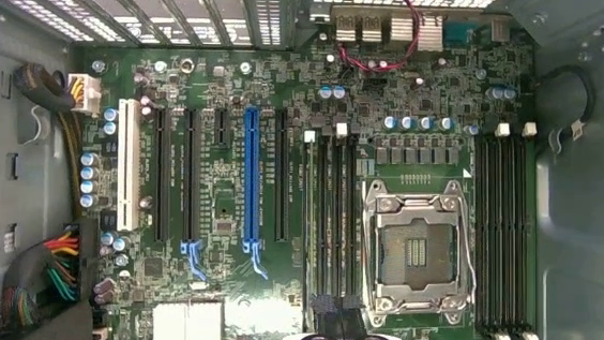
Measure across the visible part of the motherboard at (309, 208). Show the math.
Real size: about 30.8 cm
Endpoints: (99, 219), (534, 198)
Size in pixels = sqrt((534 - 99)^2 + (219 - 198)^2) = 436 px
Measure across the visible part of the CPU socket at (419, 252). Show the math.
Real size: about 8.3 cm
Endpoints: (419, 194), (419, 312)
Size in pixels = 312 - 194 = 118 px
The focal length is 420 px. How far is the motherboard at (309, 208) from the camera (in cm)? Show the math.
Depth = focal length * real size / size in pixels = 420 * 30.8 / 436 = 29.7 cm
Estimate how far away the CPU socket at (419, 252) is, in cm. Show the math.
Depth = focal length * real size / size in pixels = 420 * 8.3 / 118 = 29.5 cm
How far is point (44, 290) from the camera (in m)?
0.26
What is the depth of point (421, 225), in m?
0.30
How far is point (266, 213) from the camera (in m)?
0.29
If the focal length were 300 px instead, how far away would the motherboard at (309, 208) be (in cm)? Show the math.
Depth = focal length * real size / size in pixels = 300 * 30.8 / 436 = 21.2 cm
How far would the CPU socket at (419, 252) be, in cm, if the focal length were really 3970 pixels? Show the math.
Depth = focal length * real size / size in pixels = 3970 * 8.3 / 118 = 279.2 cm
